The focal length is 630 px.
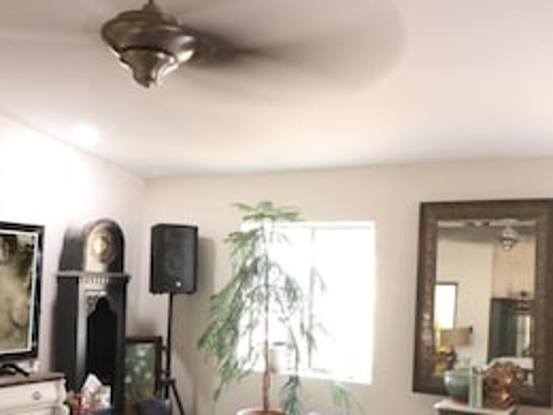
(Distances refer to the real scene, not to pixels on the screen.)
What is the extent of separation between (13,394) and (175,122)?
1968mm

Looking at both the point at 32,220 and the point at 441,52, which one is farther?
the point at 32,220

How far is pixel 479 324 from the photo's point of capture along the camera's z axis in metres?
3.91

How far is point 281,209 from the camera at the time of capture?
4.64m

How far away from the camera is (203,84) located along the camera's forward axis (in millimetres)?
3381

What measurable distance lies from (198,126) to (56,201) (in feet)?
4.48

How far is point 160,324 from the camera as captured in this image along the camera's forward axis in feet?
17.2

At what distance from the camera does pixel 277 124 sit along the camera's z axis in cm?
389

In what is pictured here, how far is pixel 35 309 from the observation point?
422 cm

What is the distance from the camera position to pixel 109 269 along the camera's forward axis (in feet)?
15.7

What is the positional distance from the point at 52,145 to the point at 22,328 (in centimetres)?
137

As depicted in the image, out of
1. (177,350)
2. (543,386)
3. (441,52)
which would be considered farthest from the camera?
(177,350)

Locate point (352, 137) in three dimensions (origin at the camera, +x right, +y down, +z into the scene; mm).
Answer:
(479, -432, 3958)

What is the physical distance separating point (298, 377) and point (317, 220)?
1.16 meters

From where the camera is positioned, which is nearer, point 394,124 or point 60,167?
point 394,124

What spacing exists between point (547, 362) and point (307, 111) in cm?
207

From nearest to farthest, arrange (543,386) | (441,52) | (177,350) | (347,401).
(441,52)
(543,386)
(347,401)
(177,350)

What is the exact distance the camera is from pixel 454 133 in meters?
3.68

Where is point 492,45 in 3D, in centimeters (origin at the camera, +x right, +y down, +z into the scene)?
(91, -68, 267)

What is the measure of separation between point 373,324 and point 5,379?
7.95 feet

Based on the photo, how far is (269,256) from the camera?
4.48 m

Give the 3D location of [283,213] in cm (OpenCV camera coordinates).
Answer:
(6, 5, 427)

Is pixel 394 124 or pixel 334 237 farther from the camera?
pixel 334 237
